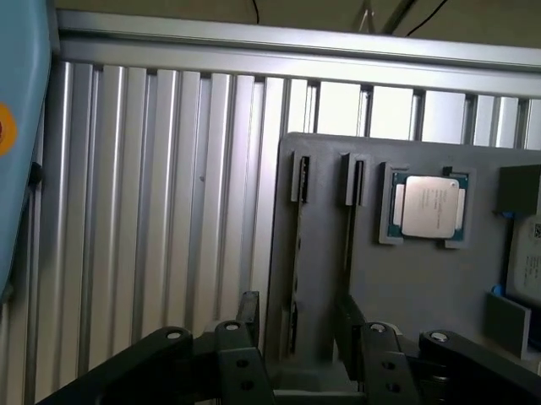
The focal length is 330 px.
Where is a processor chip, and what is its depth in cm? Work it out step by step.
Location: (431, 210)
Edges: (428, 237), (433, 177)
Size in the image = √((433 − 428)² + (237 − 177)²) = 60 px
Physical size ≈ 4.2 cm
Distance = focal length × physical size ÷ size in the image = 330 × 4.2 ÷ 60 = 23.1 cm
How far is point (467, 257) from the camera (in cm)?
24.4
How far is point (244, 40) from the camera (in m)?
0.243
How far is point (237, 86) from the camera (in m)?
0.247
